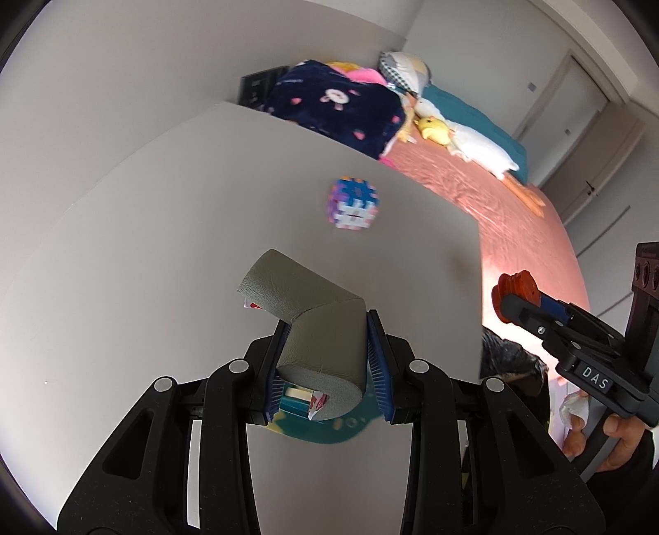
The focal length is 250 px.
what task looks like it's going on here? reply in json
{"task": "gripping a grey bent object over a table, possibly to pick it up or place it"}

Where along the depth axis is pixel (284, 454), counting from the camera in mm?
137 mm

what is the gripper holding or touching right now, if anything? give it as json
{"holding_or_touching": "a grey, bent, padded-looking object between the jaws"}

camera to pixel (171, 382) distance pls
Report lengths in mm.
63 mm

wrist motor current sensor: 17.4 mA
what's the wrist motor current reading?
17.4 mA

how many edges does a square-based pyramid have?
eight edges

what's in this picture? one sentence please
a fisheye view of a pale table with a black gripper around a grey bent object, a colorful puzzle-like cube further back, a bed with pillows and plush toys behind, and a hand holding another black device on the right.

